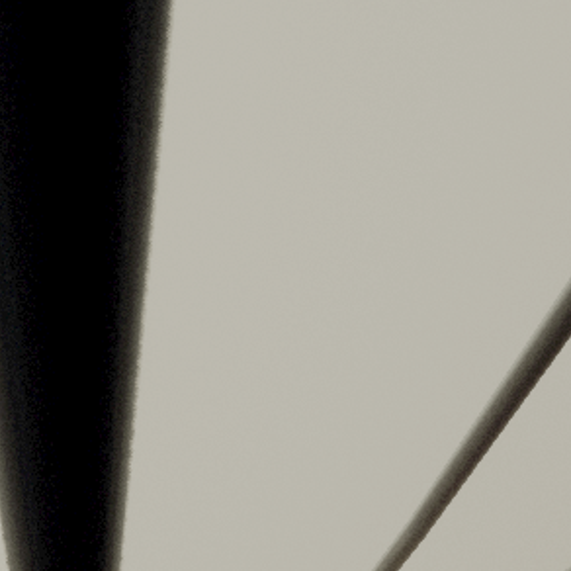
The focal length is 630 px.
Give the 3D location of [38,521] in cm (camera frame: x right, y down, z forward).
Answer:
(-14, 13, 31)

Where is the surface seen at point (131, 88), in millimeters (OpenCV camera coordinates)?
(-52, -61, 214)

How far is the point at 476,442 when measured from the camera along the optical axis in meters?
1.71

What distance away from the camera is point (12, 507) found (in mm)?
315

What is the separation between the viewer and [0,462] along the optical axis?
0.97ft

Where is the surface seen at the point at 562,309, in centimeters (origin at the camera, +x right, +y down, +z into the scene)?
(59, 7, 148)

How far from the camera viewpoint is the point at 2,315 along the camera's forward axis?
24 centimetres

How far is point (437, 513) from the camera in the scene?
6.15 ft

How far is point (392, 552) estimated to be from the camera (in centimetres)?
202

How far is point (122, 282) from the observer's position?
0.25 m

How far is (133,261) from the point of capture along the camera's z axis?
0.26m

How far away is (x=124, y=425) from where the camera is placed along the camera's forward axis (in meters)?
0.32
